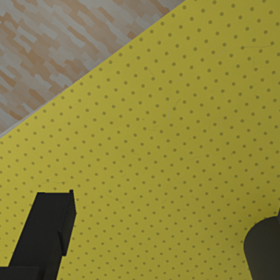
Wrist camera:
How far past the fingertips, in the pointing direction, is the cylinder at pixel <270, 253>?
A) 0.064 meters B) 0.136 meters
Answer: A
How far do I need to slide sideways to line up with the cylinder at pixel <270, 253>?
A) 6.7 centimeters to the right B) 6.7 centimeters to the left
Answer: A
